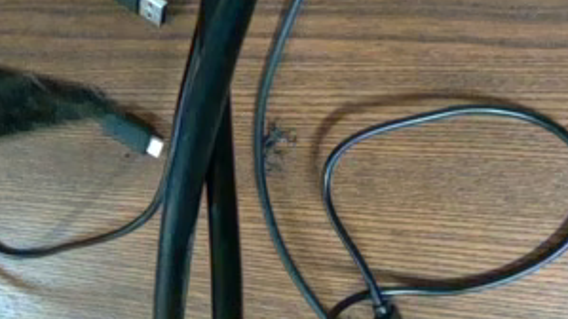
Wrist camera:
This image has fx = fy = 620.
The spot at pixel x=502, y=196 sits 0.238m from the camera.
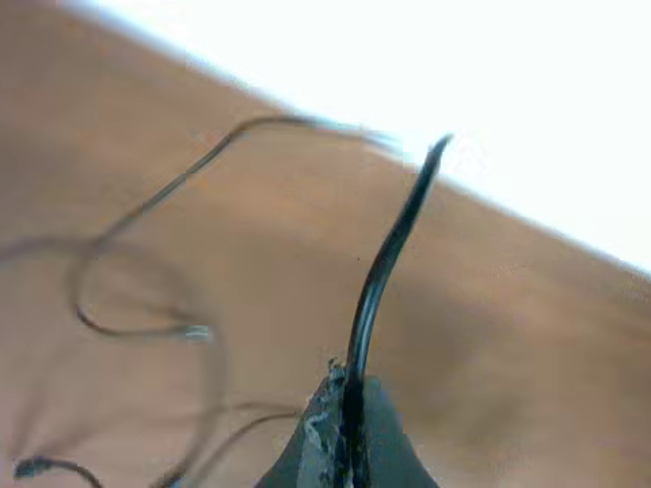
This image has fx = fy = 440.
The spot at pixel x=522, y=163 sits 0.480m from the camera.
